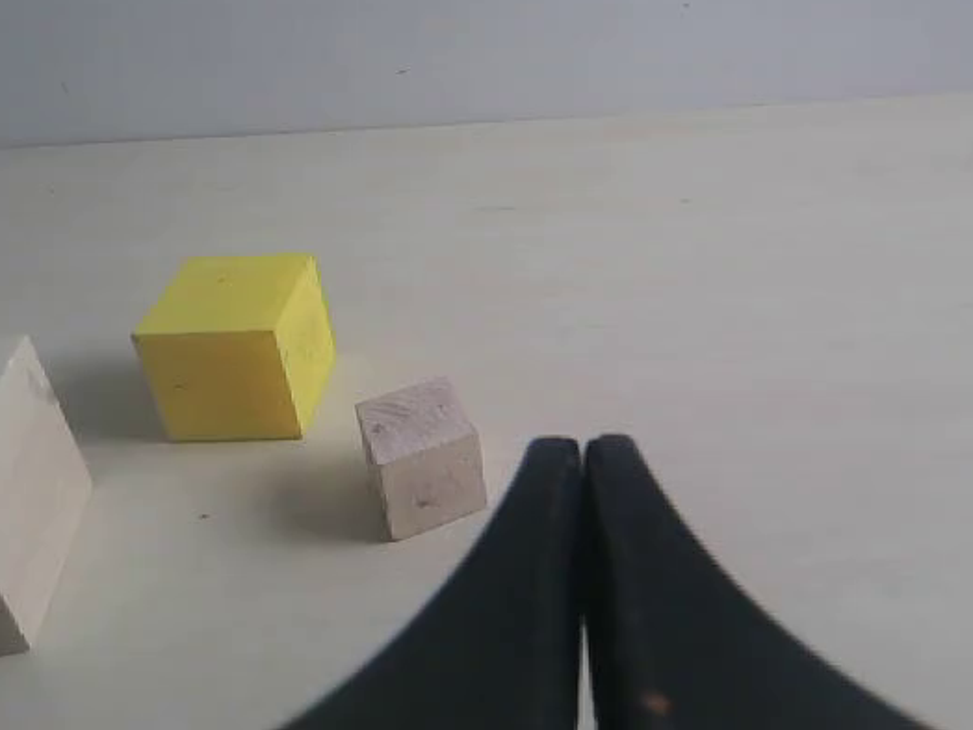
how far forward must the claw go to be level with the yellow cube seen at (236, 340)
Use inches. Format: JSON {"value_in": 9.5}
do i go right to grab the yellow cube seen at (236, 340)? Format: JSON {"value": false}
